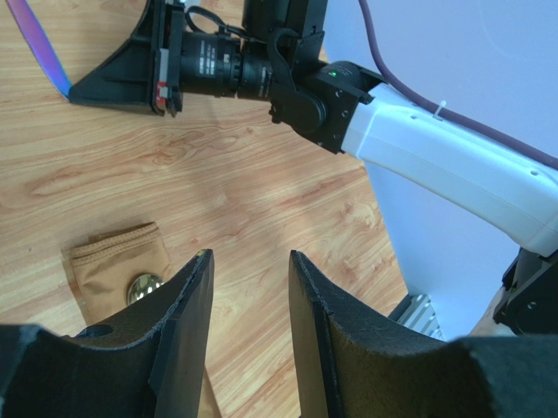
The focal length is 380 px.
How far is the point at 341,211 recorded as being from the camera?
2.093ft

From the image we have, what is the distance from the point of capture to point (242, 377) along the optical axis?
430mm

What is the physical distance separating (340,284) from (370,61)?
1.310 feet

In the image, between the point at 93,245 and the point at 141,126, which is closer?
the point at 93,245

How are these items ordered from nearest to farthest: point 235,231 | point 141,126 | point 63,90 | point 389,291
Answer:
1. point 63,90
2. point 141,126
3. point 235,231
4. point 389,291

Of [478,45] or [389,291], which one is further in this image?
[389,291]

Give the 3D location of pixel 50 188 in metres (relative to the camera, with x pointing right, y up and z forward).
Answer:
(-0.204, 0.018, 0.321)

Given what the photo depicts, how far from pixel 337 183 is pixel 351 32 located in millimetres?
279

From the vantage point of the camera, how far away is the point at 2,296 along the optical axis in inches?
11.03

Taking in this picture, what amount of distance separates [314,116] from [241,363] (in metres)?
0.289

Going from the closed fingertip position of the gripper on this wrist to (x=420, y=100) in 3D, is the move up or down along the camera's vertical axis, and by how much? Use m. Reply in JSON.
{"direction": "up", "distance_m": 0.110}

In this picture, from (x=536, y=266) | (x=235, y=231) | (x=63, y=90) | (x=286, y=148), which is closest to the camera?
(x=536, y=266)

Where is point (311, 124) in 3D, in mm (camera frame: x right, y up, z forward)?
(27, 72, 327)

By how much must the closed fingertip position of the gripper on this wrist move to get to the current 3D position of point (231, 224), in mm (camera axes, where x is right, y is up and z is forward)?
(-48, 1, 314)

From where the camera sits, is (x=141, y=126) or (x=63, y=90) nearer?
(x=63, y=90)

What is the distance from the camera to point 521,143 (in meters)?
0.299

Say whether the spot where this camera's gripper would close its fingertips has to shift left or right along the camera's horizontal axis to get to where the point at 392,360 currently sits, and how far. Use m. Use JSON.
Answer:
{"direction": "right", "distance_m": 0.024}

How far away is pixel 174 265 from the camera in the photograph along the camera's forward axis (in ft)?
1.299

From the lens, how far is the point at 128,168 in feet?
1.245

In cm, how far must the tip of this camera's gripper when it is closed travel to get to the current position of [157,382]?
9.0

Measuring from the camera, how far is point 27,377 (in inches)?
1.19

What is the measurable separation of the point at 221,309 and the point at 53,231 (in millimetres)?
196

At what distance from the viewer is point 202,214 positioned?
43.4 cm

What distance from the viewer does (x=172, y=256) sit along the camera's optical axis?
1.298ft

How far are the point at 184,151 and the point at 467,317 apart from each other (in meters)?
0.652

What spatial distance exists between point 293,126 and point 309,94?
3.2 centimetres

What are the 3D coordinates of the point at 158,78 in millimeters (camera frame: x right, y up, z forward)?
(-106, 115, 326)
